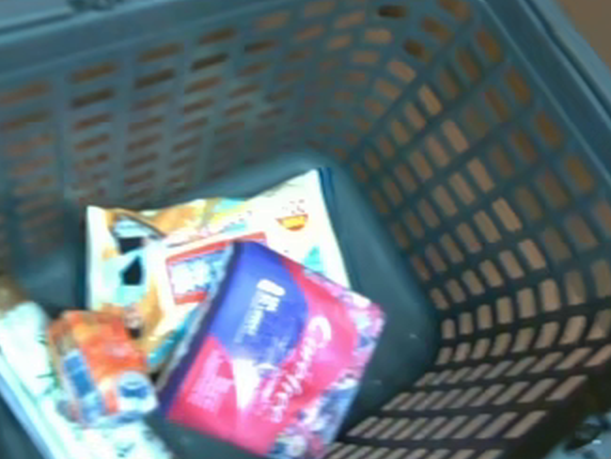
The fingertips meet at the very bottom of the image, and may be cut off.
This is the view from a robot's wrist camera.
(1) Suppose you drive the end effector forward by 6.3 in. Would you still come up short of the grey plastic lattice basket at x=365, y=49?
A. Yes
B. No
Solution: A
(2) Where does the grey plastic lattice basket sit, left or right, with respect to the gripper?
A. left
B. right
Solution: B
